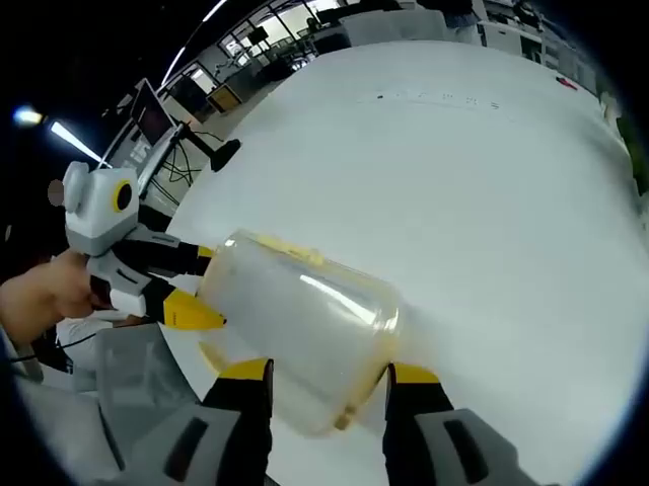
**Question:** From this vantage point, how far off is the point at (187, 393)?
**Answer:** It's roughly 25.2 cm from the lens.

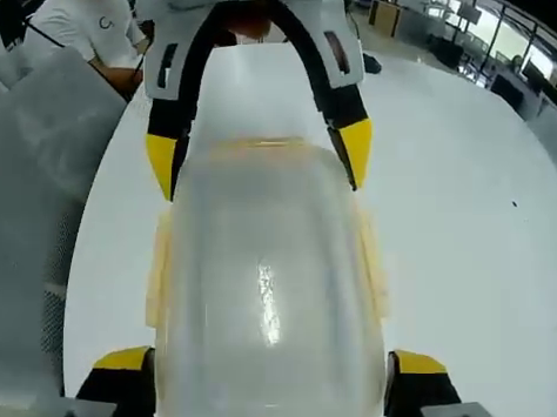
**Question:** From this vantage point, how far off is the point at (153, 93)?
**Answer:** It's roughly 12.3 cm from the lens.

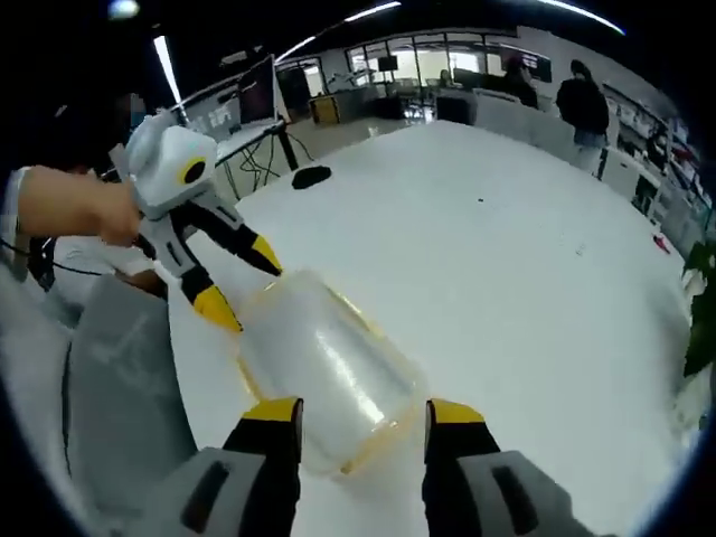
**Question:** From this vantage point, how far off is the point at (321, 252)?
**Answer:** It's roughly 35.8 cm from the lens.

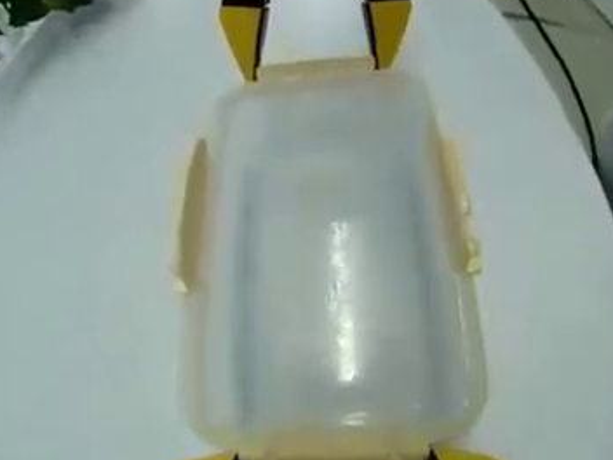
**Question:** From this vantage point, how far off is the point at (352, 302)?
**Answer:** It's roughly 19.1 cm from the lens.

